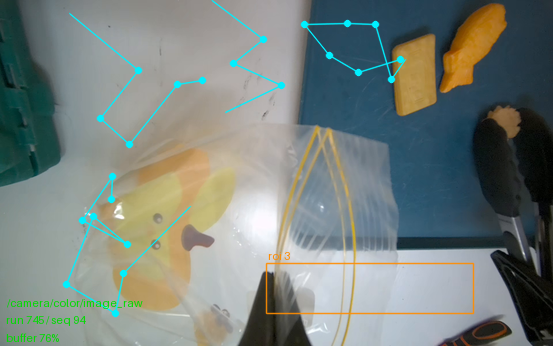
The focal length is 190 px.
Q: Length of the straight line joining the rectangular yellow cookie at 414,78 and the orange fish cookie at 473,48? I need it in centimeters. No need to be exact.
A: 5 cm
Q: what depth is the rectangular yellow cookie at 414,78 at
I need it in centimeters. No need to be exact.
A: 17 cm
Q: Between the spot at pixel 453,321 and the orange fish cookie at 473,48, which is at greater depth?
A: The spot at pixel 453,321
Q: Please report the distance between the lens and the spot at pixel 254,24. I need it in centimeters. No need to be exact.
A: 15 cm
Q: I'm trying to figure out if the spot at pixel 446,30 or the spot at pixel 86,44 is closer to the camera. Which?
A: The spot at pixel 86,44
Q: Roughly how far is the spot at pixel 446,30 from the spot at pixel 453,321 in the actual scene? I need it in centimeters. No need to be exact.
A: 42 cm
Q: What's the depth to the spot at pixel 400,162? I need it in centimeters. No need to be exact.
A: 21 cm
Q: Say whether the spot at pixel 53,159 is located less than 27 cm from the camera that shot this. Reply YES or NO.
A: YES
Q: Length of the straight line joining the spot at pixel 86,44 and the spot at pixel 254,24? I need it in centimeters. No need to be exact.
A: 13 cm
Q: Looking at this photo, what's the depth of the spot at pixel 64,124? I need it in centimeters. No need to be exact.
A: 16 cm
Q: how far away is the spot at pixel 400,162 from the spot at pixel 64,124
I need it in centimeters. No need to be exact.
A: 32 cm
